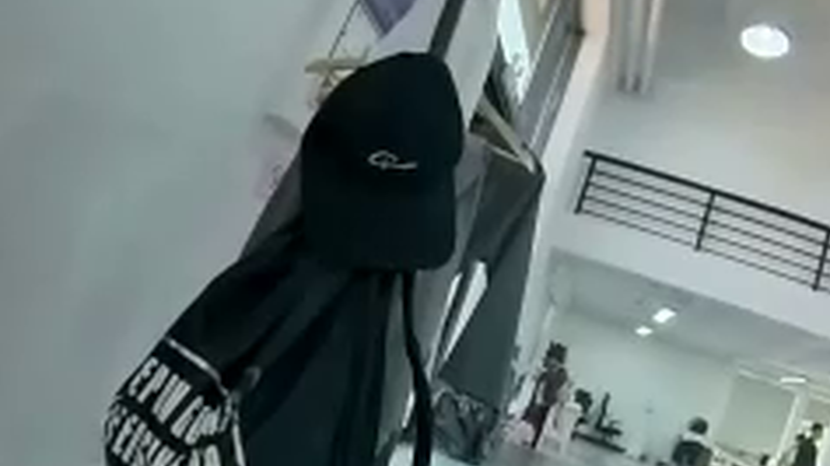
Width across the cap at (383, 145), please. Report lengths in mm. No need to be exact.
around 161 mm
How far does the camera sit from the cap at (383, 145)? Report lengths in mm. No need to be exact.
around 513 mm
